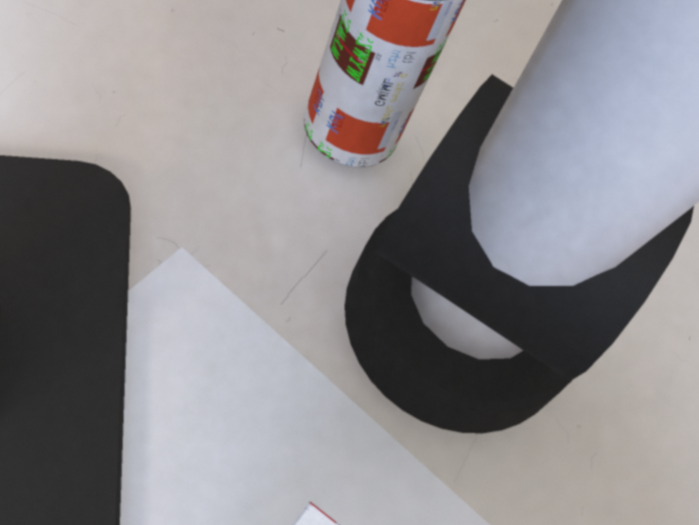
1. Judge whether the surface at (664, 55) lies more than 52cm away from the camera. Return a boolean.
false
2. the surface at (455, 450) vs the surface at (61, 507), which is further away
surface at (455, 450)
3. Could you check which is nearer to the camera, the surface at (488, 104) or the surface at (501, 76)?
surface at (488, 104)
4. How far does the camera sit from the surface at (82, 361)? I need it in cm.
42.8
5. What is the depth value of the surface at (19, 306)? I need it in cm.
43.3
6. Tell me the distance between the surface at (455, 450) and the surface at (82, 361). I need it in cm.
17.4
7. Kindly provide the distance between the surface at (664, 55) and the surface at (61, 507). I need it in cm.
29.6
